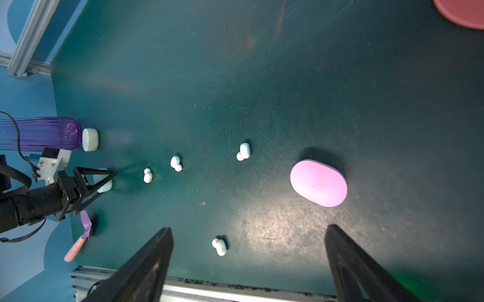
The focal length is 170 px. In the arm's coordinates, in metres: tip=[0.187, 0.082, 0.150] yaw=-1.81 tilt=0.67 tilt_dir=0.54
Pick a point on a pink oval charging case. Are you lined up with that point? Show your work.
Pink oval charging case: at (318, 183)
Spot straight below the gripper: (295, 188)
Error right in the picture ~ 0.024 m
Error up in the picture ~ 0.010 m
Picture right, in the arm's axes = (cos(yaw), sin(yaw)) = (cos(-1.81), sin(-1.81)) = (-0.237, -0.972)
Picture up, in the arm's axes = (-sin(yaw), cos(yaw)) = (0.972, -0.237)
Move = error right * picture right + error up * picture up = 0.024 * (-0.237, -0.972) + 0.010 * (0.972, -0.237) = (0.004, -0.026) m
Target = tip + move = (0.187, 0.082) + (0.004, -0.026) = (0.191, 0.056) m
Distance to move = sqrt(0.004**2 + (-0.026)**2) = 0.026 m
Lined up (within 0.02 m)? 0.026 >= 0.02, so no
